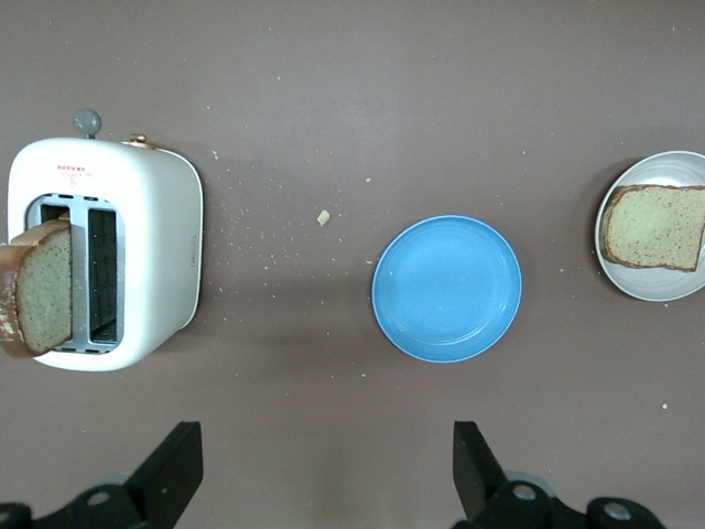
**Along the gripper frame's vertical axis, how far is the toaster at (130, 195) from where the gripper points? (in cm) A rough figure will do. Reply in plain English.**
In the gripper frame, the vertical correction needed to align with the toaster at (130, 195) is 11 cm up.

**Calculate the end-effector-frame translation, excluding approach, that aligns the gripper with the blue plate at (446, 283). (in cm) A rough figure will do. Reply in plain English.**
Move the gripper 13 cm to the right and 1 cm up.

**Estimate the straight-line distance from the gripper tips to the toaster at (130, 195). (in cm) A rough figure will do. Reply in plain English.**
32 cm.

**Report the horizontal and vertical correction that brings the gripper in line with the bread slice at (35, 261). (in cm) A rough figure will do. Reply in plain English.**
That's 25 cm to the left and 5 cm up.

